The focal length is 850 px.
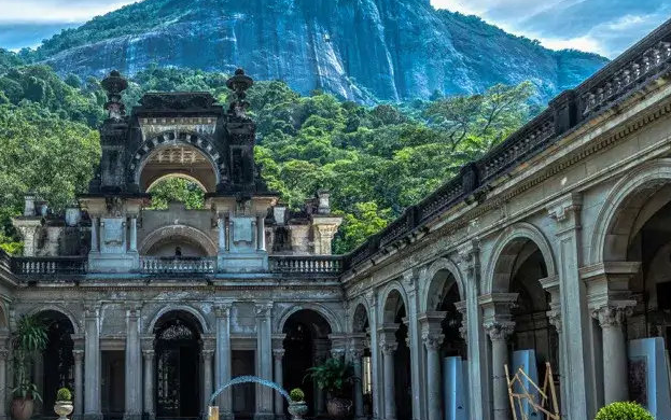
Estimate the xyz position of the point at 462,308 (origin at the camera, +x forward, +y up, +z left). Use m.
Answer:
(17.67, -1.98, -2.48)

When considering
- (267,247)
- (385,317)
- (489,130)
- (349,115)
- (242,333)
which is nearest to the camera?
(385,317)

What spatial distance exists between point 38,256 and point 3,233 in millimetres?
16851

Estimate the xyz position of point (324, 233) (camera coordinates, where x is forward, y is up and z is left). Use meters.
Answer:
(33.84, -0.91, 0.48)

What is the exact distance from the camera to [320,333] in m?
29.7

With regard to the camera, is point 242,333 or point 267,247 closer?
point 242,333

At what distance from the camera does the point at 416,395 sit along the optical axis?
20.0m

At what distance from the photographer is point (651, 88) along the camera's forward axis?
1086 cm

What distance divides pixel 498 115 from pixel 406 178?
11343 mm

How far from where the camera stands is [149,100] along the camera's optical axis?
102ft

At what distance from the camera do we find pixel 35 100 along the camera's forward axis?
70.8 metres

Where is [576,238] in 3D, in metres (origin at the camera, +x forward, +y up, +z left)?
(13.10, -0.42, -3.44)

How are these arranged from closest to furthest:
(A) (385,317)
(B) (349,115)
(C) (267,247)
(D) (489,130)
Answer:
(A) (385,317) → (C) (267,247) → (D) (489,130) → (B) (349,115)

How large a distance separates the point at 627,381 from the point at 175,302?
16.6 m

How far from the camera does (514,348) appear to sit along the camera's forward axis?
64.8 feet

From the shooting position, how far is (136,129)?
97.6ft

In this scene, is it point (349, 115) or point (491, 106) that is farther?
point (349, 115)

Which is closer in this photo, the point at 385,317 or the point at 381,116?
the point at 385,317

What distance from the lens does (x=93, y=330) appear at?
25.9m

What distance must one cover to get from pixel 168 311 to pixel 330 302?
5.19 meters

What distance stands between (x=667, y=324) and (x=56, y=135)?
42.2 m

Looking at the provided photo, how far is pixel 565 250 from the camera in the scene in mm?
13397

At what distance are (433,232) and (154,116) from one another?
1525cm
